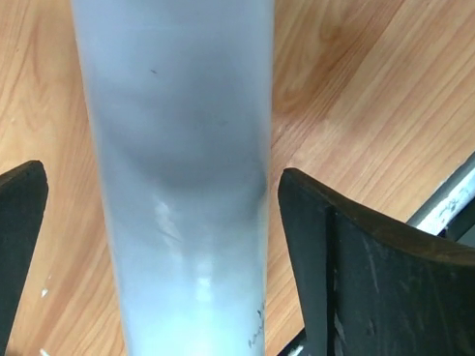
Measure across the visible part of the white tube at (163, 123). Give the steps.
Actual span ≈ 5.7 cm
Opposite edges: (92, 123), (269, 123)
Span in the image = 269 − 92 = 177 px
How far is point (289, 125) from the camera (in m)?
0.176
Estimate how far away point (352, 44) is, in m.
0.157
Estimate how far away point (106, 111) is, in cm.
12.7
